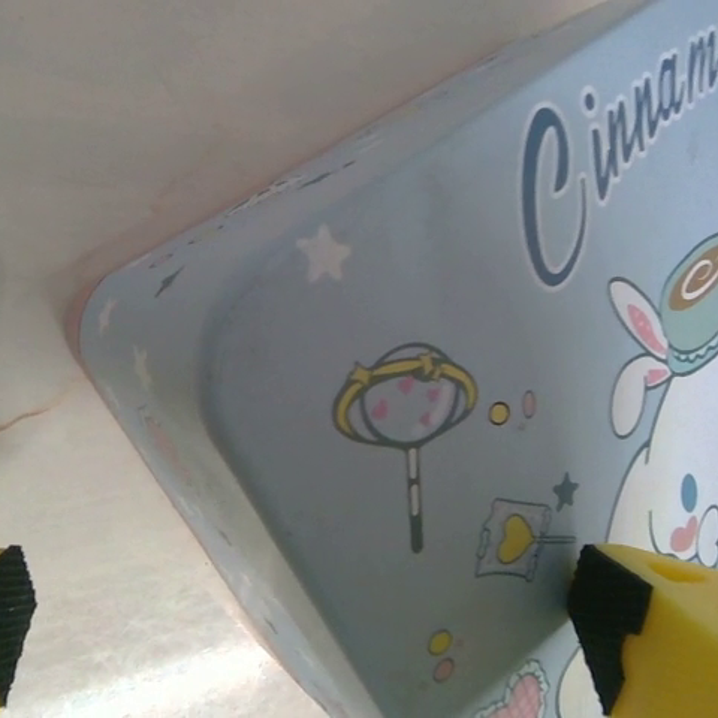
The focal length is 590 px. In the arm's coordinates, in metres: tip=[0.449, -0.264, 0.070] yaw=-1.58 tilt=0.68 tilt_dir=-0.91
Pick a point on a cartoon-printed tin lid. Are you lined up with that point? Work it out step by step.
Cartoon-printed tin lid: at (459, 355)
Where the gripper would land if lowered straight down: (297, 574)
Offset right in the image ~ 0.016 m
Offset up in the image ~ 0.035 m
Image right, in the arm's axes = (cos(yaw), sin(yaw)) = (cos(-1.58), sin(-1.58)) = (-0.009, -1.000)
Image up, in the arm's axes = (-sin(yaw), cos(yaw)) = (1.000, -0.009)
Move = offset right * image right + offset up * image up = 0.016 * (-0.009, -1.000) + 0.035 * (1.000, -0.009) = (0.035, -0.016) m
Goal = tip + move = (0.449, -0.264) + (0.035, -0.016) = (0.484, -0.280) m
Distance to move = sqrt(0.035**2 + (-0.016)**2) = 0.038 m
Lined up (within 0.02 m)? 0.038 >= 0.02, so no
